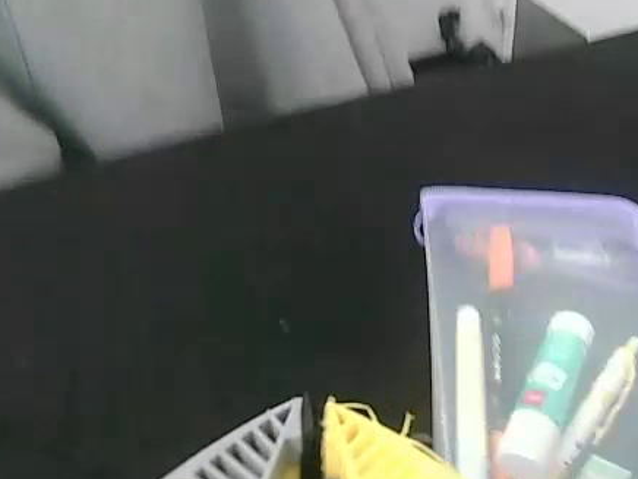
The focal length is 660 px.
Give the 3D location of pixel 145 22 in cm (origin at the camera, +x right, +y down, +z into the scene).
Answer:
(-13.1, -16.4, 51.2)

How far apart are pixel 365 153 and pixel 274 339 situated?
15.8 centimetres

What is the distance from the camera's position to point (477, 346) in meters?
0.329

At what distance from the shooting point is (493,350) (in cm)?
32.6

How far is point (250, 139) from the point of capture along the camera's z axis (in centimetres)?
49.3

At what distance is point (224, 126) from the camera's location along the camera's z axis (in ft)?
1.682

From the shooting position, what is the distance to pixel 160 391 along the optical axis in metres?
0.348

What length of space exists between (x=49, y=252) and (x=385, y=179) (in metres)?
0.224

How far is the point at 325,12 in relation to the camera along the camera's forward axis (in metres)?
0.567

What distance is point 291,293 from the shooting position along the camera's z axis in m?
0.377

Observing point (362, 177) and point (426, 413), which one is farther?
point (362, 177)

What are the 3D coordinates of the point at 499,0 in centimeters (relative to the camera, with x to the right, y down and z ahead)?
(48.6, -64.1, 178.0)

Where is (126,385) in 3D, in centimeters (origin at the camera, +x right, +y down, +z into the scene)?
(-10.1, 7.7, 35.5)

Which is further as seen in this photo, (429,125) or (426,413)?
(429,125)

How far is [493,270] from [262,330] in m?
0.131

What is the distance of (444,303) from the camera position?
35.1 centimetres

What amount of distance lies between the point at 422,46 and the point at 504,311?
5.882 ft

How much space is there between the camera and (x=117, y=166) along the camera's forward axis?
0.497 metres

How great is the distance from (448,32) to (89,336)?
5.883 feet

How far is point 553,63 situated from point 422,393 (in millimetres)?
296

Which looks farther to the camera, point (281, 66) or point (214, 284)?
point (281, 66)
